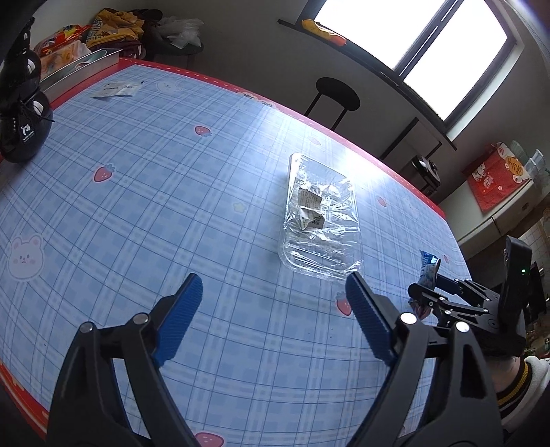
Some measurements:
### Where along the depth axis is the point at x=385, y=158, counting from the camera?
Estimated at 137 cm.

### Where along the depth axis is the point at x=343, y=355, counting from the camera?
Estimated at 19 cm.

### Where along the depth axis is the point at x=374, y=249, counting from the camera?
Estimated at 30 cm.

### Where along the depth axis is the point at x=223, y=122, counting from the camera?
Estimated at 32 cm.

